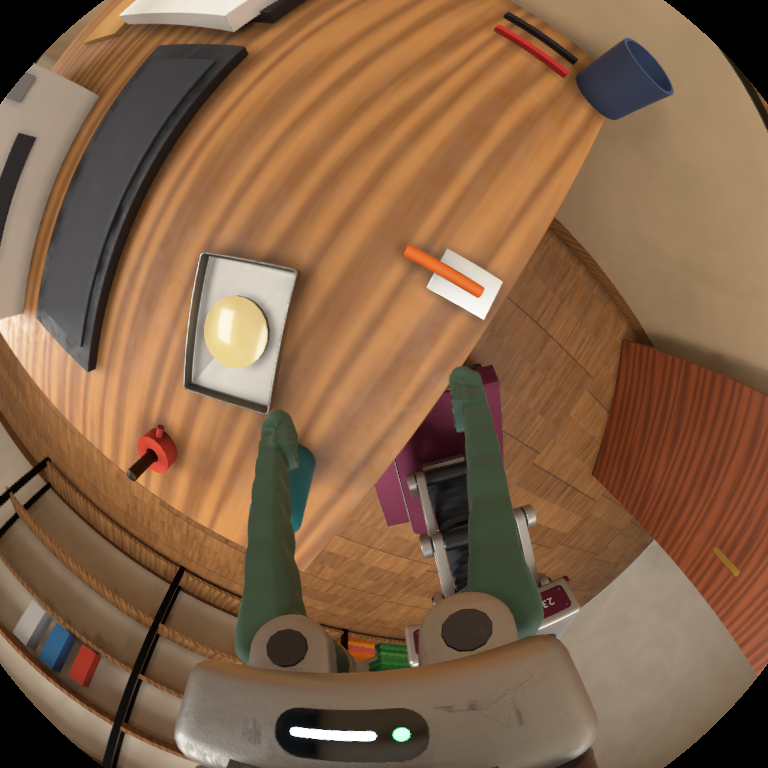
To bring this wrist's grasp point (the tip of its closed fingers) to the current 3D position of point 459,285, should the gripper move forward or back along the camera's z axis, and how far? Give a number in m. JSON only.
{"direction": "forward", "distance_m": 0.134}

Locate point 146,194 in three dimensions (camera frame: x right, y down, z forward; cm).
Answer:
(-33.8, -27.0, 24.2)

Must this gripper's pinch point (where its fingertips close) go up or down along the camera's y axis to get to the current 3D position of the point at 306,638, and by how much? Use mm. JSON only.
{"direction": "down", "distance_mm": 37}

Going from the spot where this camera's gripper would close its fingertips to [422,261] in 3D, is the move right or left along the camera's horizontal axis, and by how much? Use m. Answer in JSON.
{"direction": "right", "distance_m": 0.050}

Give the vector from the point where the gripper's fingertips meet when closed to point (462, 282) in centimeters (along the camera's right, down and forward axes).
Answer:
(9.7, -12.9, 13.0)

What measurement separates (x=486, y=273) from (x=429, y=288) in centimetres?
7.3

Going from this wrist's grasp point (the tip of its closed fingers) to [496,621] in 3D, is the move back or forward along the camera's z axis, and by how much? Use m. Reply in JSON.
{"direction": "back", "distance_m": 0.136}

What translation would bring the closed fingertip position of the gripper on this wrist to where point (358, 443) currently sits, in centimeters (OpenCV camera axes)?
(-2.6, 6.7, 20.6)

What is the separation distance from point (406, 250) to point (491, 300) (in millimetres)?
118

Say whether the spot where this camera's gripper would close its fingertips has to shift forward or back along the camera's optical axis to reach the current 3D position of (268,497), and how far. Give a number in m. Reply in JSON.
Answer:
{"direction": "back", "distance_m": 0.079}

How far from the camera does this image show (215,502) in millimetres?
405

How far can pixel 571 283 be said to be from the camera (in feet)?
3.40

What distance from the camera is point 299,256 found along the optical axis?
29.8cm

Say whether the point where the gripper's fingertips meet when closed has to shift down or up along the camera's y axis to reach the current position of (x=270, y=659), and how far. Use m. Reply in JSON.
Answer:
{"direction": "down", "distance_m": 0.040}

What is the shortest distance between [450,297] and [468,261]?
0.05m

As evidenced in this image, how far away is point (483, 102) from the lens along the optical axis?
23.4 cm

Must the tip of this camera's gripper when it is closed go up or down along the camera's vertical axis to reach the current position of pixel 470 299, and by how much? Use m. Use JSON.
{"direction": "up", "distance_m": 0.113}

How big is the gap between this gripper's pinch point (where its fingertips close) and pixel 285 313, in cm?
18.5

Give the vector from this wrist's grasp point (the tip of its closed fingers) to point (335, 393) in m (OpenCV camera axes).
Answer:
(-0.053, -0.002, 0.182)

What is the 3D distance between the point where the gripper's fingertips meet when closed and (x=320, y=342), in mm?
185
